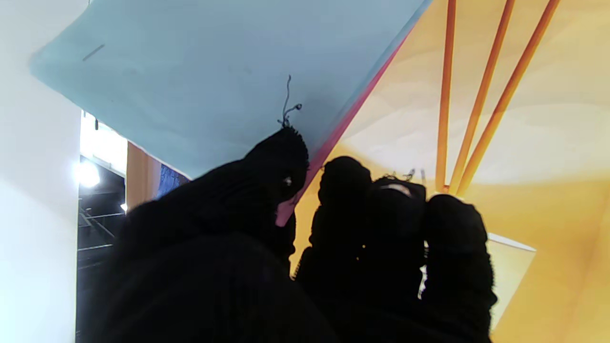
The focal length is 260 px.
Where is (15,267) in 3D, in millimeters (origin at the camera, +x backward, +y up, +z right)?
(-989, -364, -1123)

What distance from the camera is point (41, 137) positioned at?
981 mm

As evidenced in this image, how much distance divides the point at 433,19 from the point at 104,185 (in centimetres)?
481.8

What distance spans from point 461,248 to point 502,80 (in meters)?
0.400

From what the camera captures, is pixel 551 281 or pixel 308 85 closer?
pixel 308 85

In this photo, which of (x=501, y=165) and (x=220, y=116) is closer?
(x=220, y=116)

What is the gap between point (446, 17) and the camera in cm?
42.9

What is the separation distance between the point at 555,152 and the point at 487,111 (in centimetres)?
9.8

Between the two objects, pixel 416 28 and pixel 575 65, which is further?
pixel 416 28

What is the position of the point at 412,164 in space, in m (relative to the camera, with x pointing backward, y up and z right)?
(-0.431, 0.017, 0.181)

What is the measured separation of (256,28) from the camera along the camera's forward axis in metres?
0.146

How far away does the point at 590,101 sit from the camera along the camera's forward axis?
0.320 metres

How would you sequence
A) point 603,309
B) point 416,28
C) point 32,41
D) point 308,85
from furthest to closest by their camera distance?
point 32,41 > point 416,28 > point 603,309 > point 308,85

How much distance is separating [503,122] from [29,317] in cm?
175.2

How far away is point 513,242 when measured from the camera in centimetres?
35.2

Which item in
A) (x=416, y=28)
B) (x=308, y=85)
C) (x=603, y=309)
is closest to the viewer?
(x=308, y=85)

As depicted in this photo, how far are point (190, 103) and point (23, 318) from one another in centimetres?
156.9

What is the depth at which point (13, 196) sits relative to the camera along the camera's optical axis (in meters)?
0.940

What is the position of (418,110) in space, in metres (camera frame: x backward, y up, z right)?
(-0.433, 0.106, 0.191)

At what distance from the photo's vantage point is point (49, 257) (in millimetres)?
1098

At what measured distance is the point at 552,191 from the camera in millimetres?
334

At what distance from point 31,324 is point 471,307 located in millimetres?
1693

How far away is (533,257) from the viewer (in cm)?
34.0
